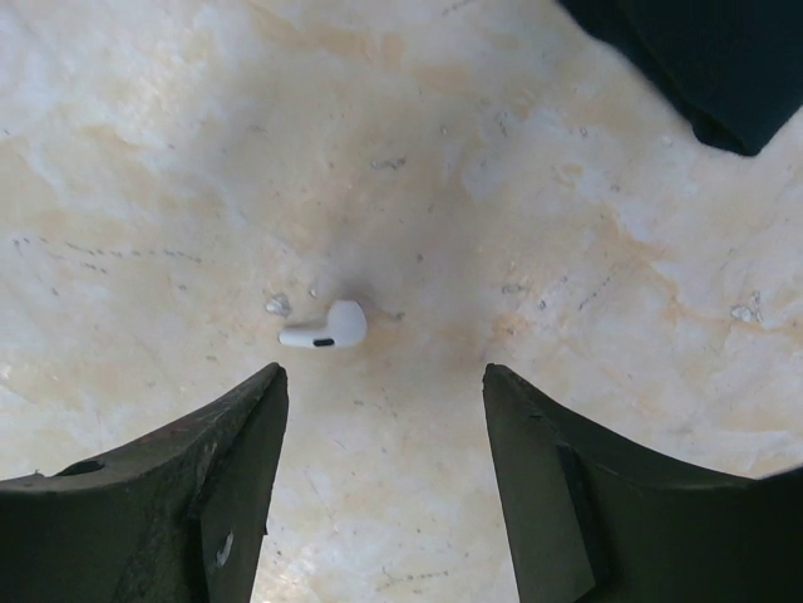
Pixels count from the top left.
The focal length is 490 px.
Question: For alignment with the white stemmed earbud at 346,325, what lateral step should the arm take? In cm, please.
Answer: Left 1.6 centimetres.

Question: How far off is the white stemmed earbud at 346,325 from whoever took this picture? In cm, please.
Answer: About 18.2 centimetres.

